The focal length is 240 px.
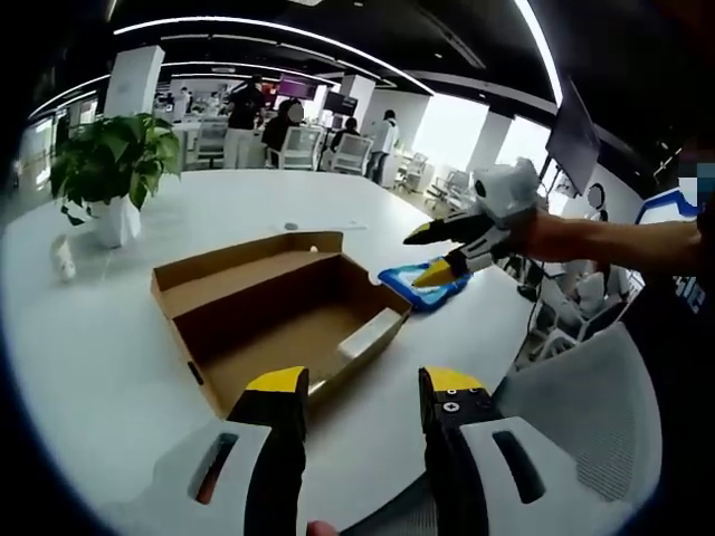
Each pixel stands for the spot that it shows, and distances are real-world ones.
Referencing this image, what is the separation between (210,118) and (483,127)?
5.141m

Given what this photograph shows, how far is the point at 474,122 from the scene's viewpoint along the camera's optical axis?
4202mm

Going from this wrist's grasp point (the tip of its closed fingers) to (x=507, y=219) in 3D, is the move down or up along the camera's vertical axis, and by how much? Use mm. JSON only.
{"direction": "up", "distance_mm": 104}

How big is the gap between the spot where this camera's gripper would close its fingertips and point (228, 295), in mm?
206

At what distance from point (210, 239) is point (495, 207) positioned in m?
0.549

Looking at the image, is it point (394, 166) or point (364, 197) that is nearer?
point (364, 197)

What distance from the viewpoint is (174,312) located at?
0.665 feet

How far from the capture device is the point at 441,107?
463.0 cm

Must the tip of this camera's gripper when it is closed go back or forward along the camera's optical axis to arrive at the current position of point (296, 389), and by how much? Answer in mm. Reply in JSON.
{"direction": "back", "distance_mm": 38}

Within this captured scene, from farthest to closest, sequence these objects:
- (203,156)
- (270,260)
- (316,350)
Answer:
(203,156)
(270,260)
(316,350)

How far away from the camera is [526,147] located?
356.6 centimetres

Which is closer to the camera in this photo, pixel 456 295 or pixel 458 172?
pixel 456 295

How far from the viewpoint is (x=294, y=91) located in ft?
8.110

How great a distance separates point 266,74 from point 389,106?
3.573 meters

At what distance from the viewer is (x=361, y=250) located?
61.4cm

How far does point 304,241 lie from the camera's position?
1.514 feet

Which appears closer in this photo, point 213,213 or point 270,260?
point 270,260

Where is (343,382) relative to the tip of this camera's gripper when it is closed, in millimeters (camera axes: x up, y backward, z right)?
(-107, -166, -28)

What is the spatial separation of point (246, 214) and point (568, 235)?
70.1 centimetres

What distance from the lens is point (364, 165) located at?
10.756 ft

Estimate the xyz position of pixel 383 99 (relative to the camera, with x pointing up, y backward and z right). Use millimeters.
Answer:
(4819, -5617, 513)

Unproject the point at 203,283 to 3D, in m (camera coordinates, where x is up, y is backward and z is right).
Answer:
(-0.027, -0.307, -0.255)

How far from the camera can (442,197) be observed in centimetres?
417.4

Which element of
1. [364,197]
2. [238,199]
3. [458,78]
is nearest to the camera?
[238,199]

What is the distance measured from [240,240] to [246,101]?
2.574 m

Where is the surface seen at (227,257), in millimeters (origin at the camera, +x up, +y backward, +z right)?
(15, -376, -252)

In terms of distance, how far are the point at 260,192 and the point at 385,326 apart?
0.674 m
